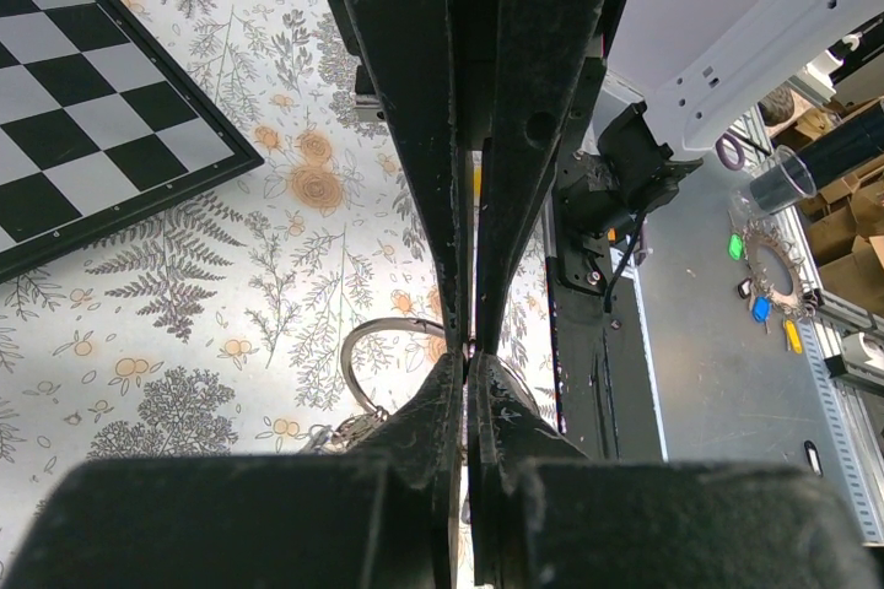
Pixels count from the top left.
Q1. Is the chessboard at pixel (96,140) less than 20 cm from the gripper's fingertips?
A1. no

